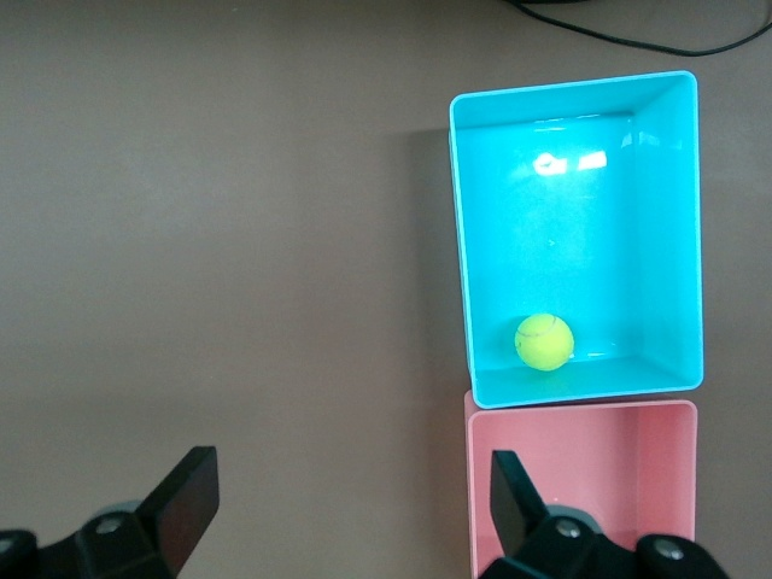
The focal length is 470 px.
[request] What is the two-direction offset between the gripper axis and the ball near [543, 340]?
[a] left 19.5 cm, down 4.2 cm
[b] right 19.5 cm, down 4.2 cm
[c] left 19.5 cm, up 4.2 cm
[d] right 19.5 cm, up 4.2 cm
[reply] b
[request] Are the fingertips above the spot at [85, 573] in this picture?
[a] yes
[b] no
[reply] a
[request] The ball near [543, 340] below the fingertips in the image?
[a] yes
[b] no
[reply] b
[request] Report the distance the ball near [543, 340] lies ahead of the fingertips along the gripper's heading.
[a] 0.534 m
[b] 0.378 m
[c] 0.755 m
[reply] b
